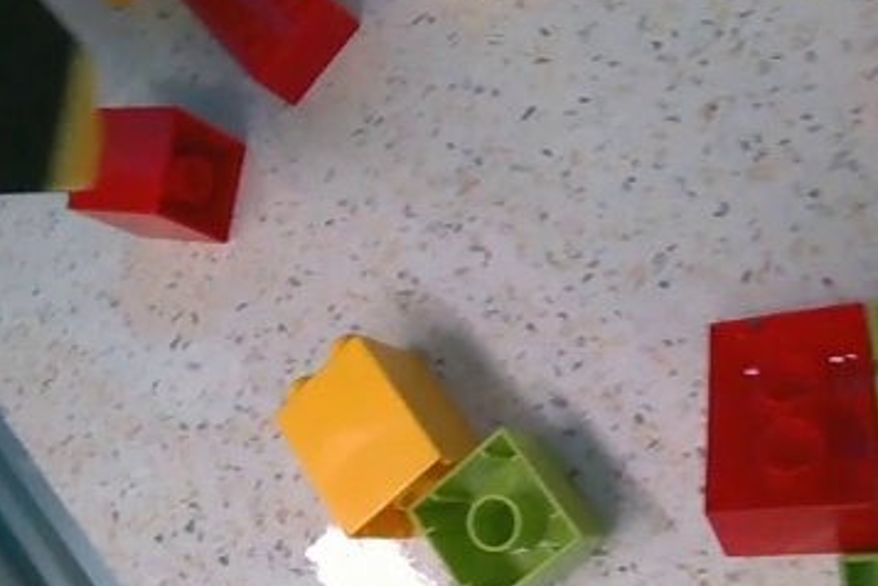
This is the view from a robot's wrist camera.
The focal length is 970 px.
With x increasing toward the image's left edge, which of the small green lego at (x=507, y=520) or the yellow lego at (x=375, y=429) has the larger x? Answer: the yellow lego
Reading the image from right to left, which do you come to first, the small green lego at (x=507, y=520) or the yellow lego at (x=375, y=429)? Answer: the small green lego
